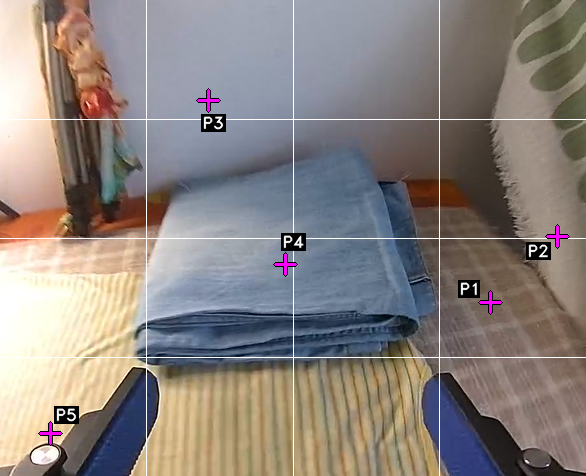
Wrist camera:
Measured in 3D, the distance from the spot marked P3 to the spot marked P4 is 9.8 in.
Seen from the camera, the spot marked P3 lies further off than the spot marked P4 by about 4.5 in.
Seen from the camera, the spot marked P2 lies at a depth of 15.2 in.
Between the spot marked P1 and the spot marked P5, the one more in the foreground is the spot marked P5.
